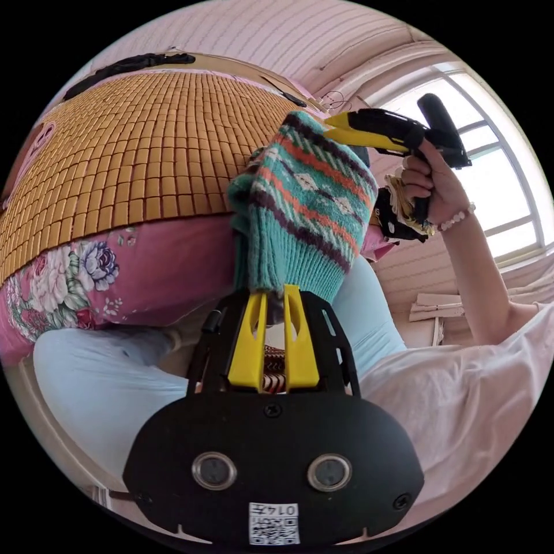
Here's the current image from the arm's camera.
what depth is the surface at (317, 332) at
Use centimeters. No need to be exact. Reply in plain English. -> The estimated depth of the surface at (317, 332) from the camera is 8 cm.
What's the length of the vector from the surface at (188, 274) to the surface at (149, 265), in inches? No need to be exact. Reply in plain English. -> From the surface at (188, 274) to the surface at (149, 265) it is 2 in.
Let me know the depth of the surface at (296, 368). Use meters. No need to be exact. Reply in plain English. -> The z-distance from the camera to the surface at (296, 368) is 0.07 m.
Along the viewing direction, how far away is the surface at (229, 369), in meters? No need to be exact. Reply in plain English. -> Relative to the camera, the surface at (229, 369) sits at a depth of 0.06 m.
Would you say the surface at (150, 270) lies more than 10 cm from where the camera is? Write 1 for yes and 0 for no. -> 1
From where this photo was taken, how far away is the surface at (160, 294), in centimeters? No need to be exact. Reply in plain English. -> From where the picture was taken, the surface at (160, 294) is about 18 cm away.
